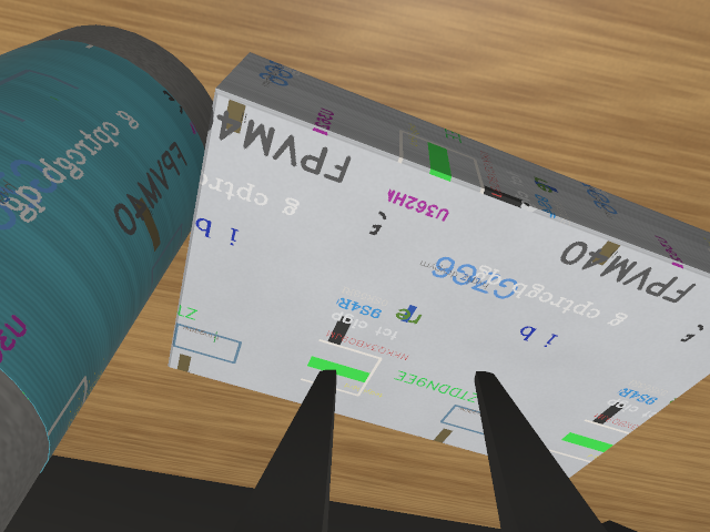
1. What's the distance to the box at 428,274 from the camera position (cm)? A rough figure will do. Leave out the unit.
11
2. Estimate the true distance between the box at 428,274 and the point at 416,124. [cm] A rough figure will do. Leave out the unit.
4
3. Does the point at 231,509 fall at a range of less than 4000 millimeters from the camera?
Yes.
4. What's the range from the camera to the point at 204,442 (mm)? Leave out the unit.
221
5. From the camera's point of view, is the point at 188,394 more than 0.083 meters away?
Yes.
